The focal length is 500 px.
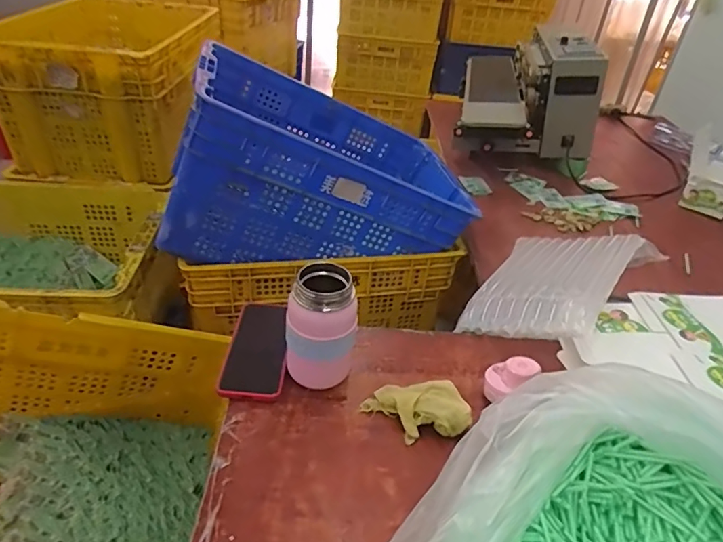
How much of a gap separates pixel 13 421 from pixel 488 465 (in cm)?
80.3

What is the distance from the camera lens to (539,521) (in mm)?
389

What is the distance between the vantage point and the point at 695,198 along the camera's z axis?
1.25 m

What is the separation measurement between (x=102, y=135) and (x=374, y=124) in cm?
64.1

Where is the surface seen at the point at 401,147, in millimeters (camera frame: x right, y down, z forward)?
(107, -329, 1328)

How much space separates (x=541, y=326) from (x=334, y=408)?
0.979 feet

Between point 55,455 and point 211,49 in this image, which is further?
point 211,49

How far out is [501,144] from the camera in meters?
1.42

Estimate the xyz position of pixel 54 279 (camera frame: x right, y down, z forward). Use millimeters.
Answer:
(-659, 18, 1085)

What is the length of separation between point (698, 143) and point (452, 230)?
0.74 metres

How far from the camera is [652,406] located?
15.68 inches

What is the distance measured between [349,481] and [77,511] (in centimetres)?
50.0

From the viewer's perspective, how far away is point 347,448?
56.4cm

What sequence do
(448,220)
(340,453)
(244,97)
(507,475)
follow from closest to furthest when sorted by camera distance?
1. (507,475)
2. (340,453)
3. (448,220)
4. (244,97)

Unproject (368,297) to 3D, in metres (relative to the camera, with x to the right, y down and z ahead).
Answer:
(0.017, 0.058, 1.093)

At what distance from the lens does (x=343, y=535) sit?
484 millimetres

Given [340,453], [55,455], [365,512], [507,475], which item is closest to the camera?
[507,475]

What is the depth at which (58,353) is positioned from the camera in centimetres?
78.6

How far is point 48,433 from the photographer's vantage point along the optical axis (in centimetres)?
82.7

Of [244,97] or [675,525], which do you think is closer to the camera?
[675,525]

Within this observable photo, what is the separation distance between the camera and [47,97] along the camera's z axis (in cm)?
108.1

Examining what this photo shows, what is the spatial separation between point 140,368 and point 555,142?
1.17 m

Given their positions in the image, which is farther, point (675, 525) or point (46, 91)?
point (46, 91)
